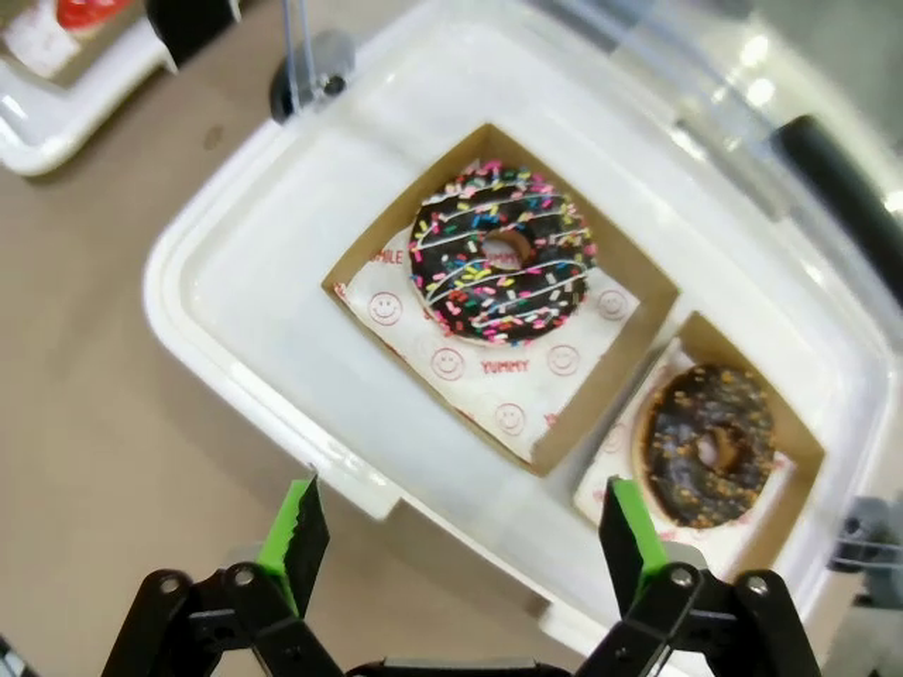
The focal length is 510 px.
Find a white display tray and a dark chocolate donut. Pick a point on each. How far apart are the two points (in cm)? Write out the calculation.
White display tray: at (236, 303), depth ≈ 24.6 cm
Dark chocolate donut: at (481, 302), depth ≈ 23.5 cm
Offset across the image ≈ 12.5 cm
Depth offset = 24.6 - 23.5 = 1.1 cm
Total distance = sqrt(offset across the image^2 + depth offset^2) = sqrt(12.5^2 + 1.1^2) = 12.5 cm
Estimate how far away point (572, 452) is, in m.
0.266
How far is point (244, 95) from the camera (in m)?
0.276
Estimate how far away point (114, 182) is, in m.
0.256
